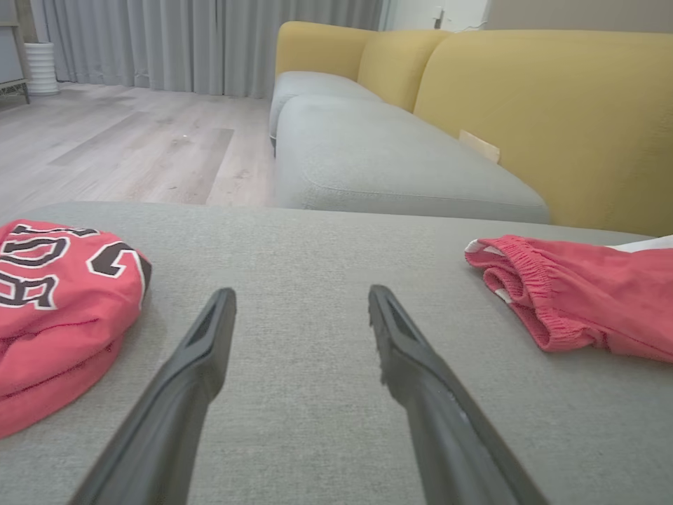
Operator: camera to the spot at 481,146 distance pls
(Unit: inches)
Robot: about 43.4 inches
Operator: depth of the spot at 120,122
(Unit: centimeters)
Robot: about 209.7 centimeters
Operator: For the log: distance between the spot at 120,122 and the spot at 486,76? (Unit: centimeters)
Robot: about 212.5 centimeters
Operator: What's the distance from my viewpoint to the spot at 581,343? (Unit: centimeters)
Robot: about 26.2 centimeters
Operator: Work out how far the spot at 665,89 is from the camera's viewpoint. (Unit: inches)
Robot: about 24.8 inches
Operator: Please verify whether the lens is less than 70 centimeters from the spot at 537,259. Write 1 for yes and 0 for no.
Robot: 1
